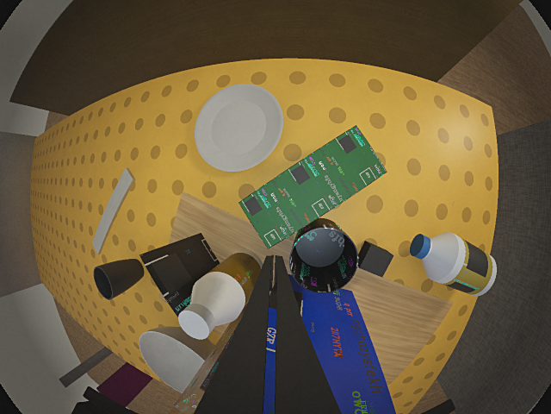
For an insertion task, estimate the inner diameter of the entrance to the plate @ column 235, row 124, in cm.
13 cm
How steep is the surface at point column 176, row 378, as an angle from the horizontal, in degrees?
68 deg
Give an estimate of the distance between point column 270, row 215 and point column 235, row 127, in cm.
15 cm
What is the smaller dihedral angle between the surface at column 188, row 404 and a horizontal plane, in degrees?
1 deg
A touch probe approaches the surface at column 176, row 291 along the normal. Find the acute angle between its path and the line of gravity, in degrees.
90 deg
